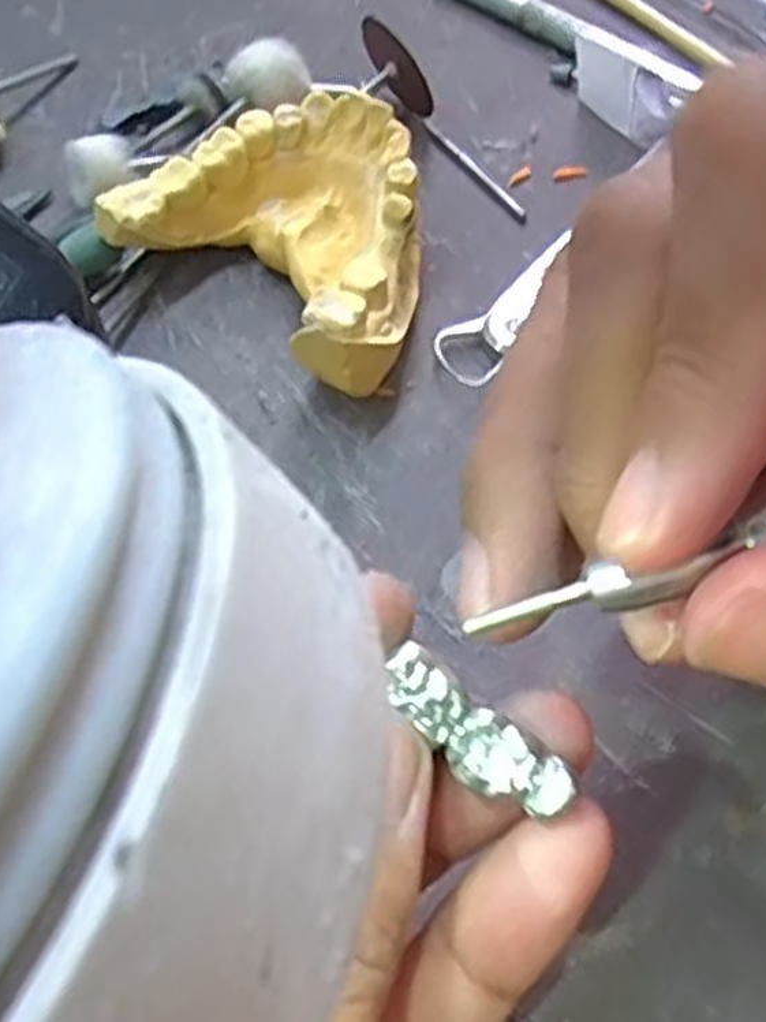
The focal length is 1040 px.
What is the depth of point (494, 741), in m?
0.118
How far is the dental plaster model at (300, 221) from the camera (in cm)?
21.8
